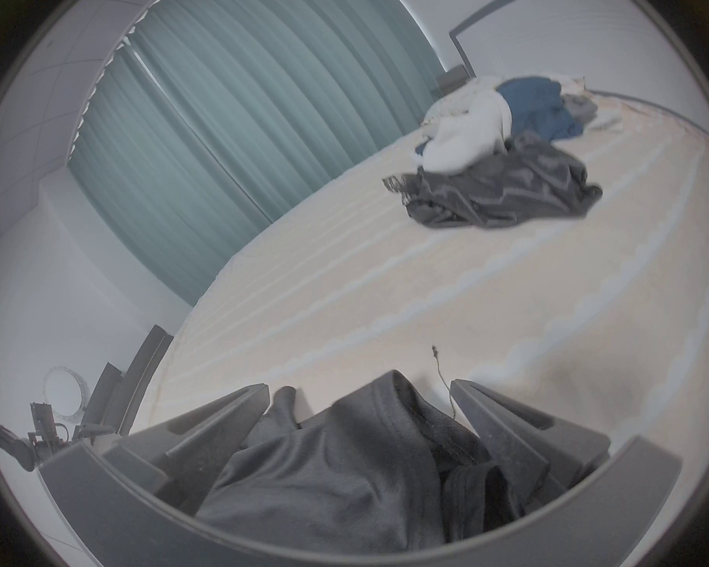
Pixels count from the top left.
Which lies at the greater depth: the point at (261, 315) or the point at (194, 203)?
point at (194, 203)
Which object has the greater depth, the point at (193, 188) or the point at (415, 266)?
point at (193, 188)
How far back from the lens is the point at (470, 129) (inches)? No need to be exact. Digits only.
7
Check whether the distance from the camera to the point at (489, 169) is below 4 in. Write 1 for yes and 0 for no.
0
How far is the point at (416, 201) from me, looking through this camera (inches)? No need to be exact. Digits only.
10
Calculate the distance from the point at (415, 266) to the point at (470, 129). I need it in inches. No need to be exact. Digits only.
8
